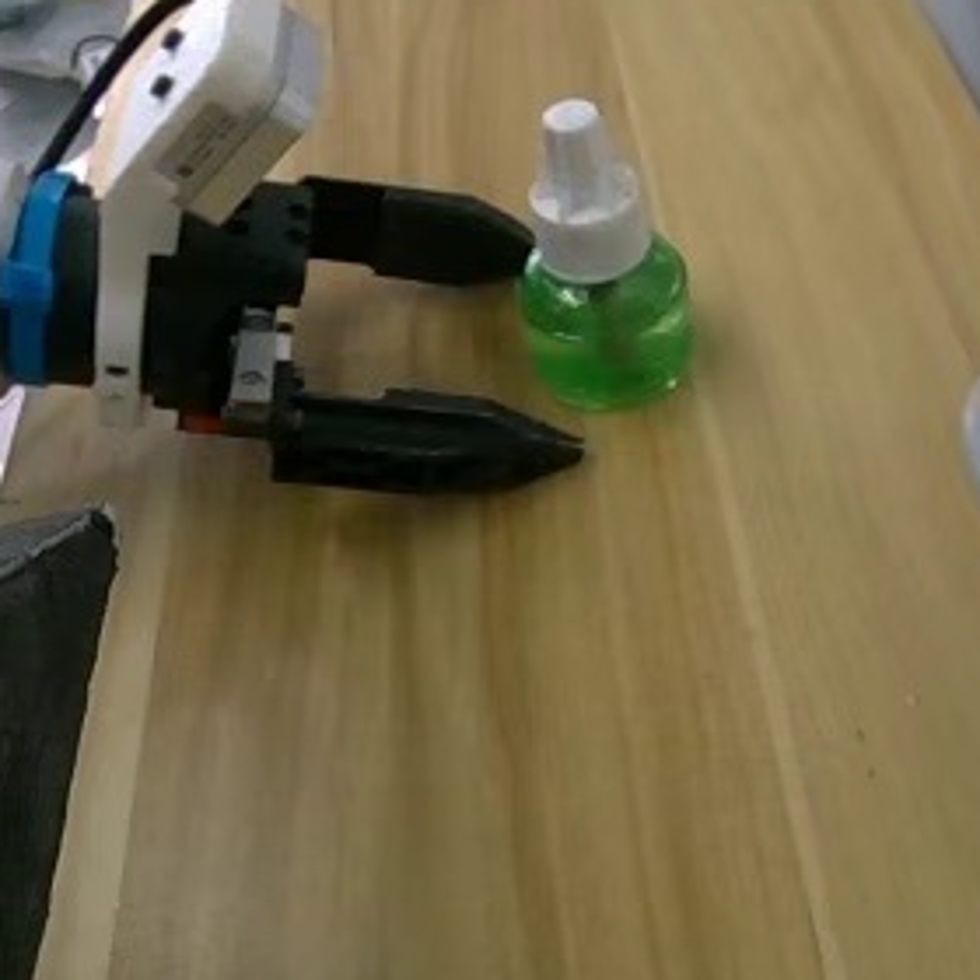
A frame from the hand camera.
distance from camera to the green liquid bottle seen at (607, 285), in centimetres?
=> Roughly 34.8 centimetres.
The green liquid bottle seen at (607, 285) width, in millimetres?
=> The green liquid bottle seen at (607, 285): about 36 millimetres.
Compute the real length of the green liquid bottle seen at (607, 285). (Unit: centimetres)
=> around 8.1 centimetres
